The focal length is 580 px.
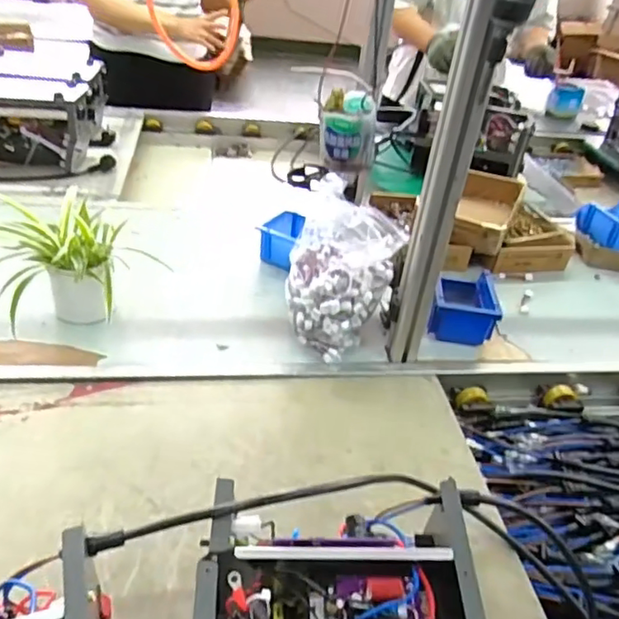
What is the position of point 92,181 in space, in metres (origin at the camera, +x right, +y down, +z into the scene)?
(-0.487, -0.289, 1.301)

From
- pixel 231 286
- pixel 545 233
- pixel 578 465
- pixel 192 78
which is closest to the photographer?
pixel 578 465

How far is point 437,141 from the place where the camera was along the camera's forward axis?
0.697 meters

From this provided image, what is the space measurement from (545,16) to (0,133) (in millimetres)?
1509

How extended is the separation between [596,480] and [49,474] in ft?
2.282

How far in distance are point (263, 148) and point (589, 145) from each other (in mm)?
1030

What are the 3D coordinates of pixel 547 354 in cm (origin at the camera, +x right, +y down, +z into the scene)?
(37.9, 7.2, 92.1)

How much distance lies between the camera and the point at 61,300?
86.6cm

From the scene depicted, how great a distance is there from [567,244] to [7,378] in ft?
3.308

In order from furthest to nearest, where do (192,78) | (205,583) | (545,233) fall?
(192,78) → (545,233) → (205,583)

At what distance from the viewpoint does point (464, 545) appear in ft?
1.488

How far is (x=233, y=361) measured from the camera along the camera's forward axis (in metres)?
0.857

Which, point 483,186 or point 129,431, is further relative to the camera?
point 483,186

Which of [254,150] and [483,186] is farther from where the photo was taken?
[254,150]

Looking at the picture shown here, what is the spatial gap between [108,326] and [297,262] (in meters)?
0.311

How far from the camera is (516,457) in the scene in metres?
0.793

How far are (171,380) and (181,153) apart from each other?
994 millimetres

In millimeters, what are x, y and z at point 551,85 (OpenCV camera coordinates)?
(834, -772, 1992)

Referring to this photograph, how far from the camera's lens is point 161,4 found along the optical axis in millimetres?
1617

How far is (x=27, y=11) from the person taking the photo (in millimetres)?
2208

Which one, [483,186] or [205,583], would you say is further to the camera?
[483,186]

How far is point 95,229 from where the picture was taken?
889 mm

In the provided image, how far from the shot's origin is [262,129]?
5.645 feet
